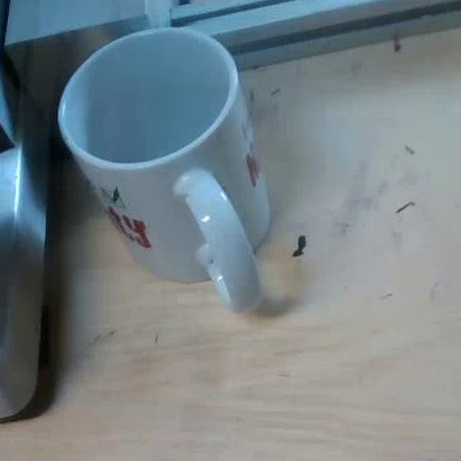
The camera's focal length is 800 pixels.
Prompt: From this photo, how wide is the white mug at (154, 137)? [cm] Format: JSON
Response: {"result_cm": 7.7}

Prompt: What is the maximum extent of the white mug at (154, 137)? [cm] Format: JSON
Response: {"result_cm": 13.4}

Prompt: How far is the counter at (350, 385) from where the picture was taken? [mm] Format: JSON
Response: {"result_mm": 362}

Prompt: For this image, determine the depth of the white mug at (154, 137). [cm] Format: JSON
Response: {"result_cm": 40.9}

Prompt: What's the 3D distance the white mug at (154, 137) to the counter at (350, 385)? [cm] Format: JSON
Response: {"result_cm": 16.1}

